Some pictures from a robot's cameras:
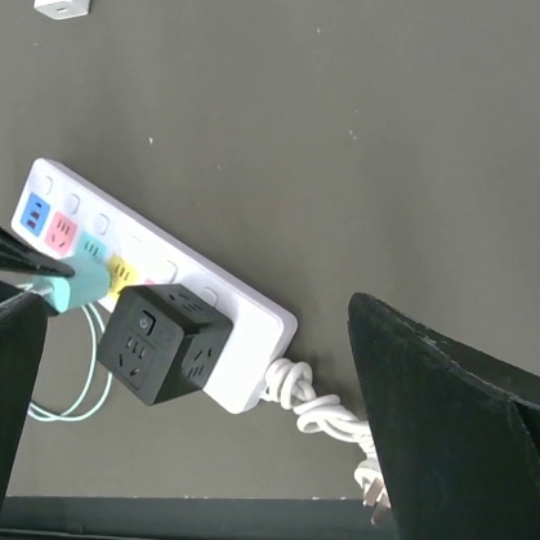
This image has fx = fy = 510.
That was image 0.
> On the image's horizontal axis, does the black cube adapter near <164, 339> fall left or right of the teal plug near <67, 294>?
right
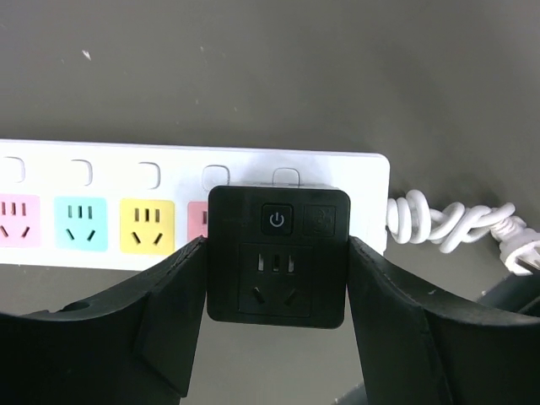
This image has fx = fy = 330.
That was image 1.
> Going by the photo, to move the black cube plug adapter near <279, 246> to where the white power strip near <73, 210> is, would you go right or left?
left
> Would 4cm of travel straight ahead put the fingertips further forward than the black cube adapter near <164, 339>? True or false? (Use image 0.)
false
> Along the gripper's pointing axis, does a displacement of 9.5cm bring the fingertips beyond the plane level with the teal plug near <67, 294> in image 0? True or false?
false
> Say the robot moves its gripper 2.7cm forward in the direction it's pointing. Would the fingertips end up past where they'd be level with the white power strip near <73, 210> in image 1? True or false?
false
